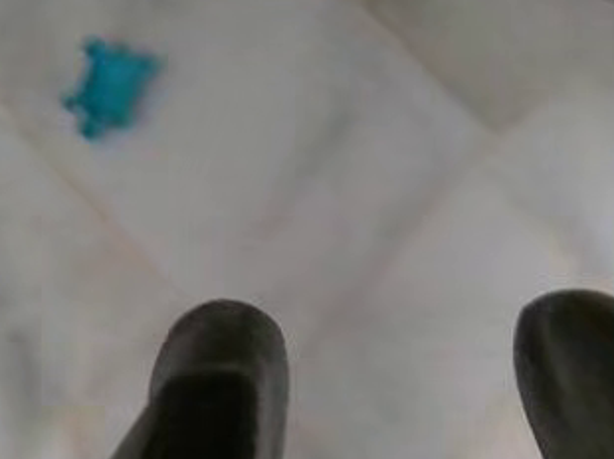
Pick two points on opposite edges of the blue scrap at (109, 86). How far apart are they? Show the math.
True size ≈ 9.4 cm
Opposite edges: (88, 140), (126, 46)
Size in the image = sqrt((126 - 88)^2 + (140 - 46)^2) = 101 px
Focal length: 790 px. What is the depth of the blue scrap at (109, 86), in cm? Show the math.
Distance = focal length * true size / size in the image = 790 * 9.4 / 101 = 73.5 cm
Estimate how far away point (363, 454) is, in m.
0.646
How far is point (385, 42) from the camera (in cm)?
70.7
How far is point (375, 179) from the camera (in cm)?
68.4
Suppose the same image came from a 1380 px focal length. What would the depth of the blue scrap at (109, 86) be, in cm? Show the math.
Distance = focal length * true size / size in the image = 1380 * 9.4 / 101 = 128.4 cm
